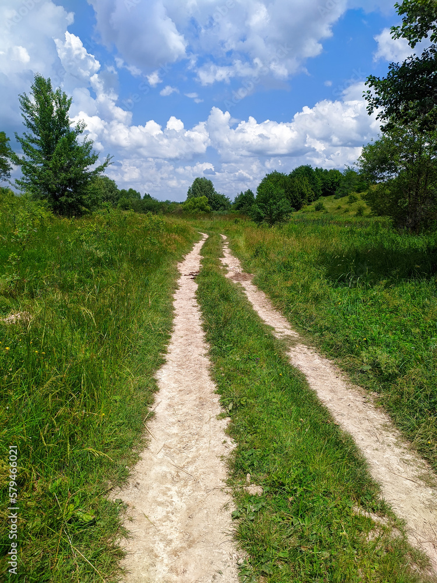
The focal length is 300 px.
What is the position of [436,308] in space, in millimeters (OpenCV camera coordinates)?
(4509, 344, 6203)

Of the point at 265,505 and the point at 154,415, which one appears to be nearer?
the point at 265,505

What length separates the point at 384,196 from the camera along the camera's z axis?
20.0m

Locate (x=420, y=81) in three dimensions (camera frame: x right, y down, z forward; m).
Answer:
(4.74, -4.91, 7.02)

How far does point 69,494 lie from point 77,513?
0.68 ft

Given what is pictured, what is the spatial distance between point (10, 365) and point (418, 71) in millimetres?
9861

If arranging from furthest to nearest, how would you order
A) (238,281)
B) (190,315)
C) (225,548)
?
(238,281), (190,315), (225,548)

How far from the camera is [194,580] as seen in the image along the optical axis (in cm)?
219

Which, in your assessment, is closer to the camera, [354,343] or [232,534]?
[232,534]

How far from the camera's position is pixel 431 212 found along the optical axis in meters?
16.9

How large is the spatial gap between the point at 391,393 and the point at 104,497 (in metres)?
4.12

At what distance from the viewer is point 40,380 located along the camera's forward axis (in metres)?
3.33

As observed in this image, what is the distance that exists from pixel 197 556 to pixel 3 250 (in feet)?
23.9

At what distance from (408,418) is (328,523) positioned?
231 cm

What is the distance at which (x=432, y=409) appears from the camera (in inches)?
163

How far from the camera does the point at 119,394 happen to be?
13.1ft

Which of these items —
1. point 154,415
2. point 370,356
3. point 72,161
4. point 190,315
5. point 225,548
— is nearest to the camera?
point 225,548

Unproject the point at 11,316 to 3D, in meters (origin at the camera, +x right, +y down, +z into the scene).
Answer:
(-3.24, 0.40, 4.70)

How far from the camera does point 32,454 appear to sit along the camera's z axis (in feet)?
8.71

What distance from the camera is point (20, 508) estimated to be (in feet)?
7.55

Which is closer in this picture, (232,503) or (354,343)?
(232,503)

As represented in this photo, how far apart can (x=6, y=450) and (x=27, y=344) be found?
135cm

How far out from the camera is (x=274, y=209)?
73.4ft
